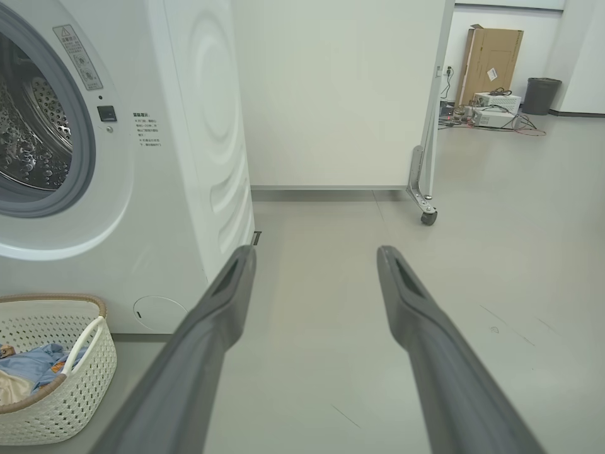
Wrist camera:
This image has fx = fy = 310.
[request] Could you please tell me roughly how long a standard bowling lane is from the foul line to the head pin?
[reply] About 60 feet (18 metres)
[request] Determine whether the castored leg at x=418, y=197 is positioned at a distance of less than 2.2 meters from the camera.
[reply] Yes.
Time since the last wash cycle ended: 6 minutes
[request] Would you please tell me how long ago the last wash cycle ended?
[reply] 6 minutes ago
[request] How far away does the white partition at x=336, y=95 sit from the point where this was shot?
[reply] 1.031 meters.
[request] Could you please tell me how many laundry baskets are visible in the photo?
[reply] Just one
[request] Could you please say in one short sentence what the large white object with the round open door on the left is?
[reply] It is a front-loading washing machine.
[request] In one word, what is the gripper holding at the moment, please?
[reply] Nothing
